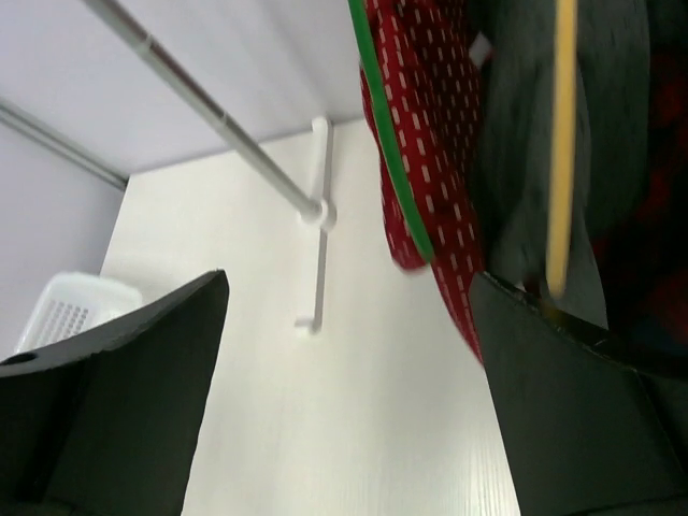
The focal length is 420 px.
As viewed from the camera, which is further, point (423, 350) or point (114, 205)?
point (114, 205)

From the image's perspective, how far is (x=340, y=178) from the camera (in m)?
0.714

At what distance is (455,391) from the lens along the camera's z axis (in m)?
0.495

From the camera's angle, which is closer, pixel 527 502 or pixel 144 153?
pixel 527 502

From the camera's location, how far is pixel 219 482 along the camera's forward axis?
56.2cm

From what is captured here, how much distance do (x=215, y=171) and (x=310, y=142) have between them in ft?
0.729

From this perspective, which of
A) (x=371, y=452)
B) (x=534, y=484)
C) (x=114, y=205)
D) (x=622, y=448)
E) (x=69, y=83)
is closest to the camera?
(x=622, y=448)

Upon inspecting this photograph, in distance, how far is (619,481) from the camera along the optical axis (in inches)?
2.67

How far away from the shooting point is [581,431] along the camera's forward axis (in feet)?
0.260

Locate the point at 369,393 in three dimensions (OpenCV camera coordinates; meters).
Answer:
(0.030, 0.194, 0.535)

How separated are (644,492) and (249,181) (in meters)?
0.796

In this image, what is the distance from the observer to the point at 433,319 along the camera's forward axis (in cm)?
54.3

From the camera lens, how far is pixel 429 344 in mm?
531

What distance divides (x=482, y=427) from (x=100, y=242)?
0.899 m

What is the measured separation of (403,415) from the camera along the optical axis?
1.663 ft

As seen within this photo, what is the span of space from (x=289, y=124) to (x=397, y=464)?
0.573 m

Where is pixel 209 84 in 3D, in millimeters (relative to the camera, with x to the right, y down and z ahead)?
(-222, -258, 678)
